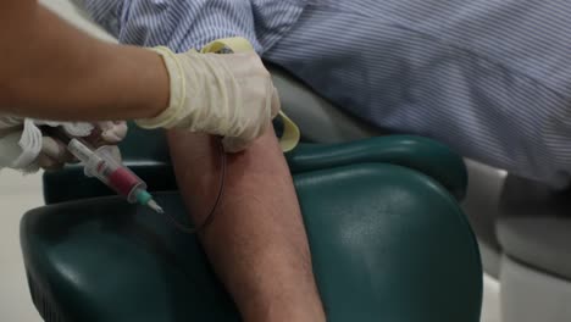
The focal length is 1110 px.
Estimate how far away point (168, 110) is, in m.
0.937
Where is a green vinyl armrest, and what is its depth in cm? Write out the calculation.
Position in the image: (299, 161)
Edge pixels: (46, 172), (460, 157)
Size in the image = √((460 − 46)² + (172 − 157)²) = 414 px
Real size ≈ 44.1 cm
Distance from the camera = focal length × real size / size in the image = 1110 × 44.1 / 414 = 118.2 cm
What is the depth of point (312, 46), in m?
1.223
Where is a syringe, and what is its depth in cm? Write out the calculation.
Position in the image: (109, 171)
Edge pixels: (51, 128), (164, 212)
Size in the image = √((164 − 51)² + (212 − 128)²) = 141 px
Real size ≈ 13.4 cm
Distance from the camera = focal length × real size / size in the image = 1110 × 13.4 / 141 = 105.5 cm
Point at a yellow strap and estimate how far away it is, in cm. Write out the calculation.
Position in the image: (247, 46)
Edge pixels: (222, 39), (297, 145)
Size in the image = √((297 − 222)² + (145 − 39)²) = 130 px
Real size ≈ 13.9 cm
Distance from the camera = focal length × real size / size in the image = 1110 × 13.9 / 130 = 118.7 cm
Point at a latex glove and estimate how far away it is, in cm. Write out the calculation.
Position in the image: (219, 96)
Edge pixels: (171, 87), (278, 107)
Size in the image = √((278 − 171)² + (107 − 87)²) = 109 px
Real size ≈ 9.9 cm
Distance from the camera = focal length × real size / size in the image = 1110 × 9.9 / 109 = 100.8 cm
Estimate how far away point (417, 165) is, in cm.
117.0
